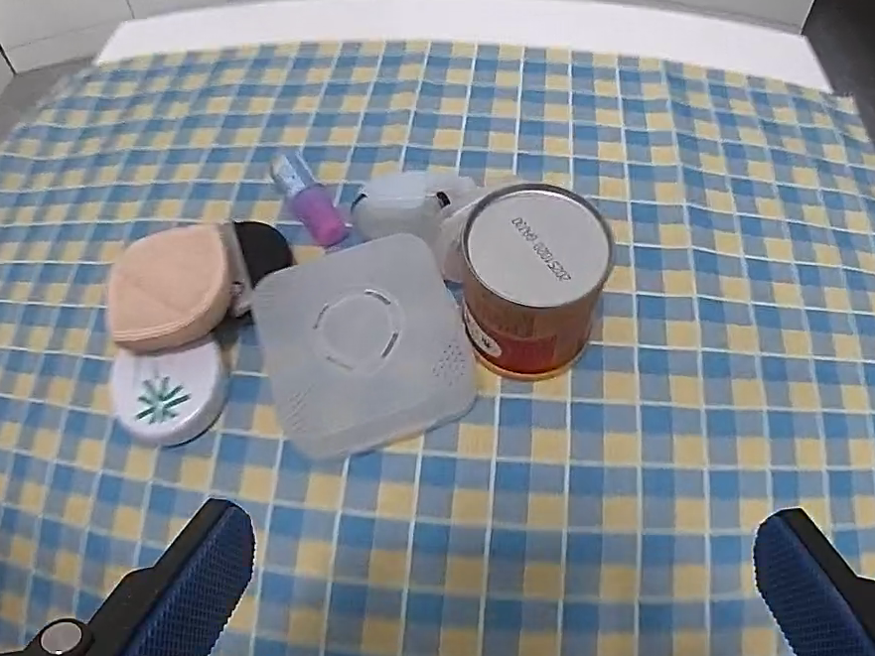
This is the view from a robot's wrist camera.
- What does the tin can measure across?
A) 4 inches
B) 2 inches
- B)
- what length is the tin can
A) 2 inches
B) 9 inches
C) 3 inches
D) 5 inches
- C)
